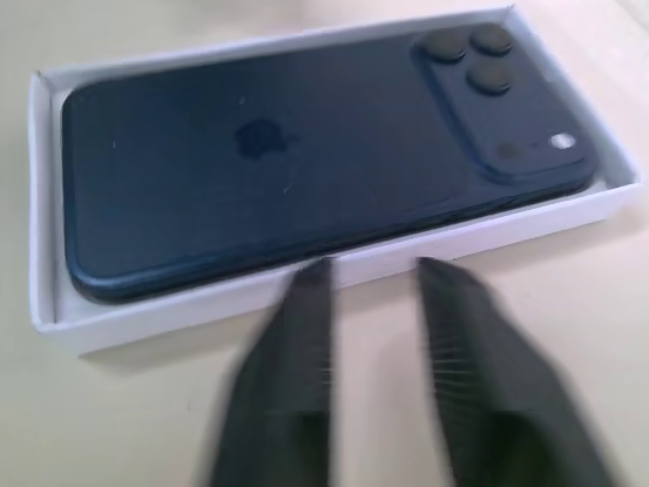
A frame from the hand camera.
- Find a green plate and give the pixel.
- There isn't a green plate in this view.
- What's the distance to the phone seen at (304,154) from the camera position? No need to be exact.
- about 13cm
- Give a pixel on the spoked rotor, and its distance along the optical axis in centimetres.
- I don't see the spoked rotor anywhere in the frame.
